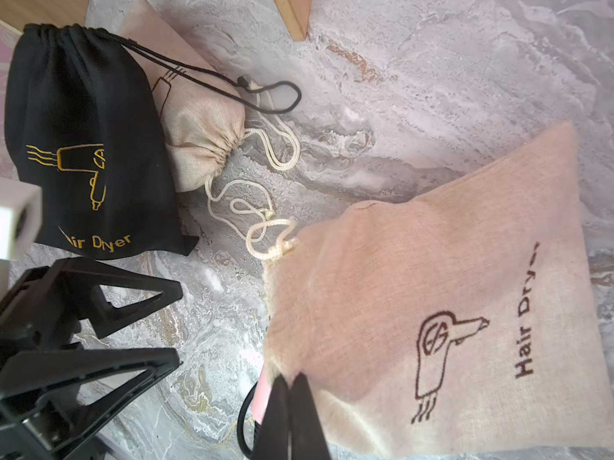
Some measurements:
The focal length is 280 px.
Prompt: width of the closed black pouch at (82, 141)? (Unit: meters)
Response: 0.137 m.

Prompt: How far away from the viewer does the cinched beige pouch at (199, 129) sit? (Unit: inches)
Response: 11.0 in.

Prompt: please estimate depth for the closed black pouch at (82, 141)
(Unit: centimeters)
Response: 26.0 cm.

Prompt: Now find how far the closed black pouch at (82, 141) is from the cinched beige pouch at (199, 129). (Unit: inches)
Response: 4.2 in.

